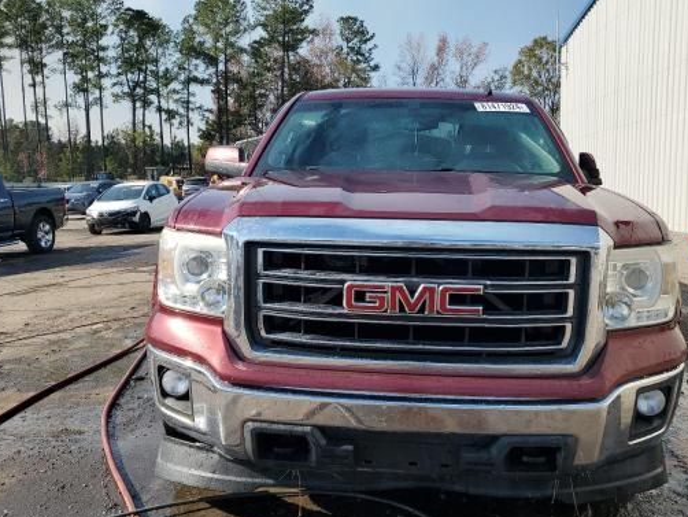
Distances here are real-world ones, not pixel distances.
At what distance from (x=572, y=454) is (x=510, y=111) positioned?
226 cm

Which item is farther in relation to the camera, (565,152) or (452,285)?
(565,152)

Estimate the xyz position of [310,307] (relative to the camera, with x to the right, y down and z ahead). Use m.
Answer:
(-0.11, 0.17, 2.37)

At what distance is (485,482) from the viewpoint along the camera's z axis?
7.69 feet

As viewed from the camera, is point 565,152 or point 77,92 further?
point 77,92

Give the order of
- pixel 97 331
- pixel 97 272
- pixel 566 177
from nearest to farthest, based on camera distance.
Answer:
pixel 566 177 → pixel 97 331 → pixel 97 272

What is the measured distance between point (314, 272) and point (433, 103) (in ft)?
6.41

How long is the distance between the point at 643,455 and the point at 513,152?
1775 millimetres

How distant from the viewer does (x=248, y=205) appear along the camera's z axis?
2.47m

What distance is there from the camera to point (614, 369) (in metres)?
2.26

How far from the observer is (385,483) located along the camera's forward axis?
239cm

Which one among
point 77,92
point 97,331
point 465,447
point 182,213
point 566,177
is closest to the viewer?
point 465,447

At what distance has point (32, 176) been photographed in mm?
67080

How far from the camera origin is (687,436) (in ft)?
12.3

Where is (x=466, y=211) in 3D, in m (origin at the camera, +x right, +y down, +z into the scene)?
(0.42, -0.16, 2.32)

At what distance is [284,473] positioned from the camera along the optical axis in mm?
2483

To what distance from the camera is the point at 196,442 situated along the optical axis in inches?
101

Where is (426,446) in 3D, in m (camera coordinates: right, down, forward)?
(0.28, 0.63, 2.28)

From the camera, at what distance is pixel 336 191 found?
2.61 m

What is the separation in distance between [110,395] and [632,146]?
692 inches

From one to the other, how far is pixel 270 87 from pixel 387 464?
205ft

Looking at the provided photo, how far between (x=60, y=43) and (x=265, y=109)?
1821 cm
